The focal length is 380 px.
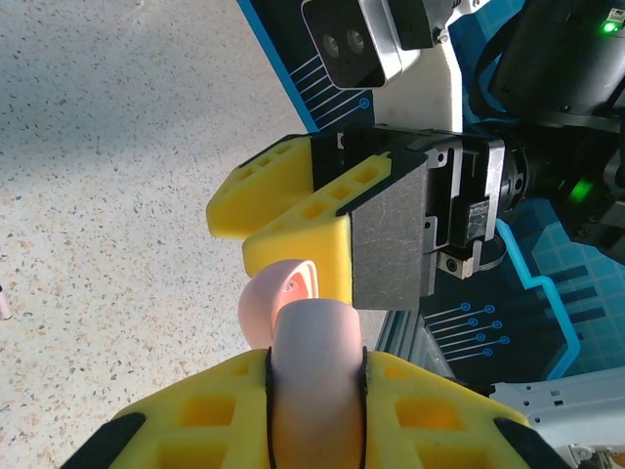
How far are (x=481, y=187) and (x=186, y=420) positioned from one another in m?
0.130

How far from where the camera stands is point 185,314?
310 millimetres

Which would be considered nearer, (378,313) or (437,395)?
(437,395)

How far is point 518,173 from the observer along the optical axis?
0.195 meters

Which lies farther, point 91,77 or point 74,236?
point 91,77

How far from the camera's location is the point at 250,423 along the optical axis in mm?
66

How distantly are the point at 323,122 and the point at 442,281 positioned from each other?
1.227 ft

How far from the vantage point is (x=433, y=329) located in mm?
767

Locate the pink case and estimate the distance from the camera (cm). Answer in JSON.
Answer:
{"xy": [311, 392], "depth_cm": 7.2}

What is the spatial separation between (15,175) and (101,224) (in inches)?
2.34

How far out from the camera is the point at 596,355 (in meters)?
0.673

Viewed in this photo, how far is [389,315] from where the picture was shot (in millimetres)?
643

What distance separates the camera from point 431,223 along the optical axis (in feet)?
0.482

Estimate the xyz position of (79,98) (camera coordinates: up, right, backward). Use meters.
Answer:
(0.109, -0.187, -0.302)

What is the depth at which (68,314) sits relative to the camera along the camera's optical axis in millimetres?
239

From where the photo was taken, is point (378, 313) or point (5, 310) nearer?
point (5, 310)

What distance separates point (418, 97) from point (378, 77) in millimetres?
24

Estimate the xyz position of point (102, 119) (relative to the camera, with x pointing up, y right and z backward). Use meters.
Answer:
(0.095, -0.174, -0.312)
